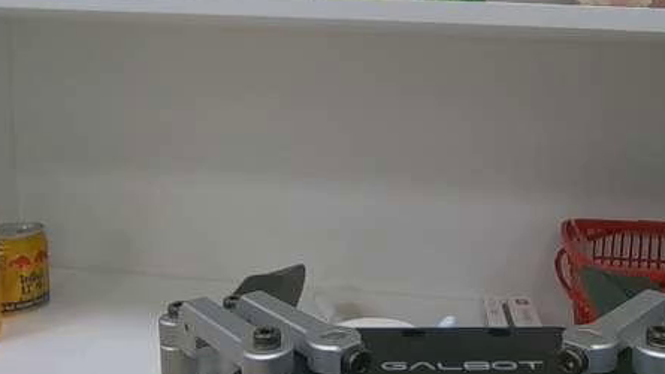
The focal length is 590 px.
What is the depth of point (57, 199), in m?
0.78
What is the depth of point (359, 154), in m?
0.73
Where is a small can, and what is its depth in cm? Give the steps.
Position in the image: (24, 246)
Edges: (21, 224), (26, 307)
Apparent size = √((26 - 21)² + (307 - 224)²) = 83 px
Actual size ≈ 9.3 cm
Depth = focal length · actual size / apparent size = 590 · 9.3 / 83 = 66.1 cm
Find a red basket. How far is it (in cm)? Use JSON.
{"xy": [644, 249], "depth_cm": 70.9}
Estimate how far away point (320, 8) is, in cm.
47.7
